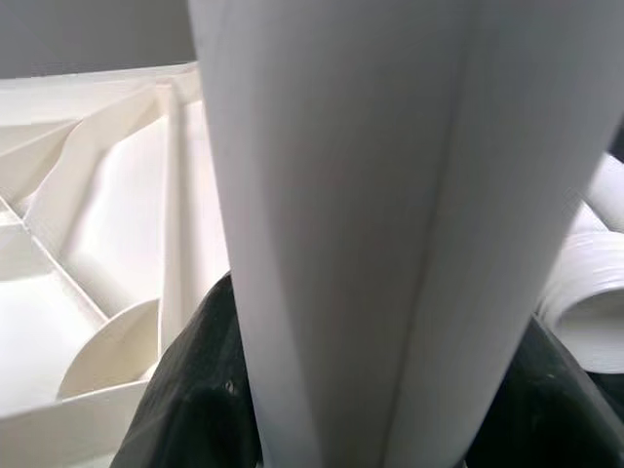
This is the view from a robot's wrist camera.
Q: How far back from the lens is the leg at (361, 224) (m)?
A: Approximately 0.050 m.
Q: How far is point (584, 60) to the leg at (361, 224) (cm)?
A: ~3.1 cm
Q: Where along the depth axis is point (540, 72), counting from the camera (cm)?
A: Approximately 4.4 cm.
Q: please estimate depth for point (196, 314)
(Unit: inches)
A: The camera is 2.7 in from point (196, 314).
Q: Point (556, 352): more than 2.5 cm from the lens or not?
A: yes
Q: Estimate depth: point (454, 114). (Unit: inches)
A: Point (454, 114) sits about 1.7 in away.
